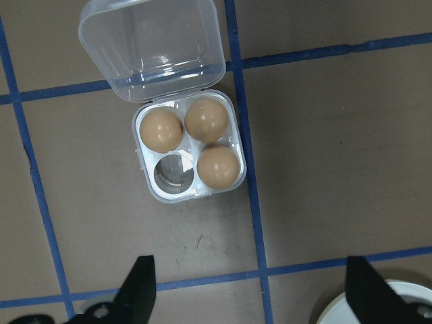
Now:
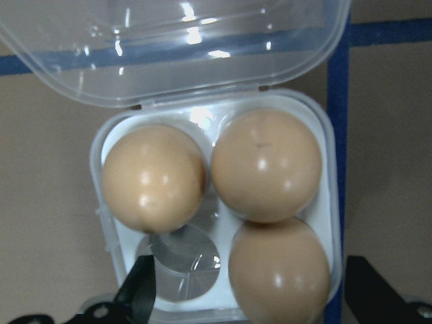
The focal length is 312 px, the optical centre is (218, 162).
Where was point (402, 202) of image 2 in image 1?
[278, 139]
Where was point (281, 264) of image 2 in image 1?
[216, 158]
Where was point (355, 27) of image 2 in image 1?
[243, 60]
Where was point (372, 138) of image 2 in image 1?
[259, 109]
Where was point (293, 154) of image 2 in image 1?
[214, 112]
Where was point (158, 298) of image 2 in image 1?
[166, 192]
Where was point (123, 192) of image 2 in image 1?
[151, 134]
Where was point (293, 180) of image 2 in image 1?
[215, 122]
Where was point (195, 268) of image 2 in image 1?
[183, 180]
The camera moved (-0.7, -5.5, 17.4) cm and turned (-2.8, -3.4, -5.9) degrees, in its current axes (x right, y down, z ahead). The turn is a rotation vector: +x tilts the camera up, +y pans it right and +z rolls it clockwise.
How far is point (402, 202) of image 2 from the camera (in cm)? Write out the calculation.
Same point in image 1: (278, 139)
Lens distortion: small
Without the rotation = (278, 139) rotated by (2.8, 3.4, 5.9) degrees = (301, 131)
Shift in x = 301 - 402 = -101 px
Pixels from centre = 301 - 218 = 83 px
Depth = (focal length × move right - pixels from centre × move ahead) / shift = (312 × (-0.7) - 83 × 17.4) / (-101) = (-218.4 - 1444.2) / (-101) = -1662.6 / (-101) = 16.5 cm
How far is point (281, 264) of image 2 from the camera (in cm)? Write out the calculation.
Same point in image 1: (216, 158)
Lens distortion: small
Without the rotation = (216, 158) rotated by (2.8, 3.4, 5.9) degrees = (236, 144)
Shift in y = 144 - 264 = -120 px
Pixels from centre = 144 - 162 = -18 px
Depth = (focal length × move down - pixels from centre × move ahead) / shift = (312 × (-5.5) - (-18) × 17.4) / (-120) = (-1716 - (-313.2)) / (-120) = -1402.8 / (-120) = 11.7 cm
